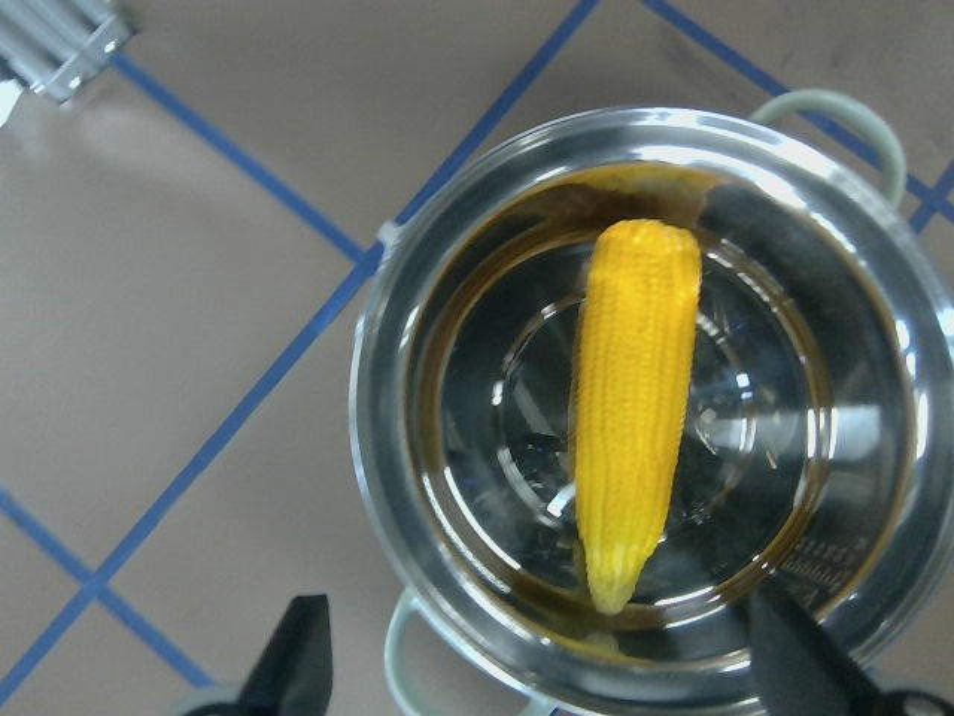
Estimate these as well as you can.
<question>How far ahead of the fingertips, along the gripper's axis, is the corn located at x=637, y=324?
A. 30.7 centimetres
B. 6.4 centimetres
C. 67.2 centimetres
D. 14.0 centimetres</question>
<answer>D</answer>
<question>Sideways, where's the corn compared to the fingertips?
A. 5.4 centimetres left
B. 5.4 centimetres right</question>
<answer>B</answer>
<question>I'm the arm. In my wrist camera, how far is the corn above or below where I'm pointing?
A. 5.8 centimetres down
B. 5.8 centimetres up</question>
<answer>B</answer>
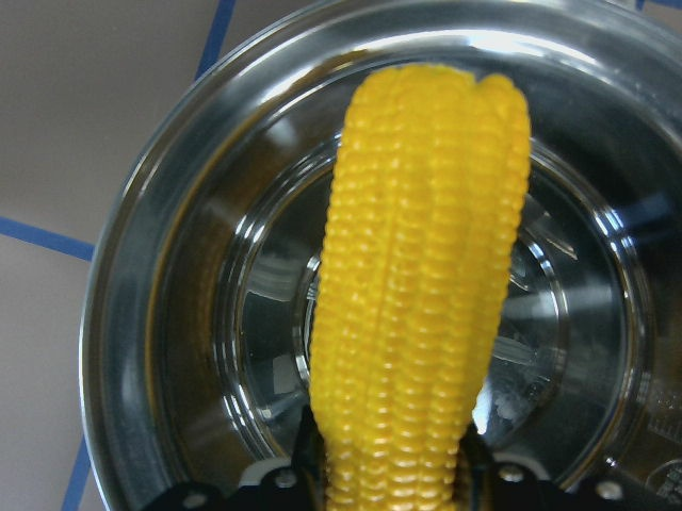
<question>Sideways, where's the corn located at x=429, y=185 compared to the fingertips?</question>
<answer>0.7 centimetres right.</answer>
<question>I'm the arm. In my wrist camera, how far is the corn above or below where I'm pointing?
A. 7.8 centimetres up
B. 7.8 centimetres down</question>
<answer>A</answer>
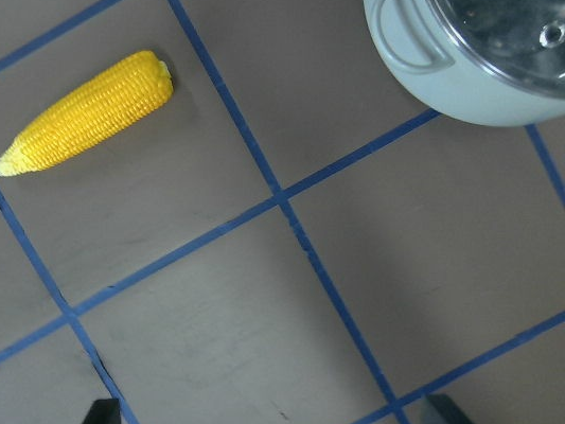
<question>Sideways, where's the corn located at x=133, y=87 compared to the fingertips?
A. 9.6 centimetres left
B. 9.6 centimetres right</question>
<answer>A</answer>
<question>I'm the arm. In my wrist camera, how far is the pot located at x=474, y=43 above or below where I'm pointing?
A. 16.7 centimetres down
B. 16.7 centimetres up</question>
<answer>B</answer>
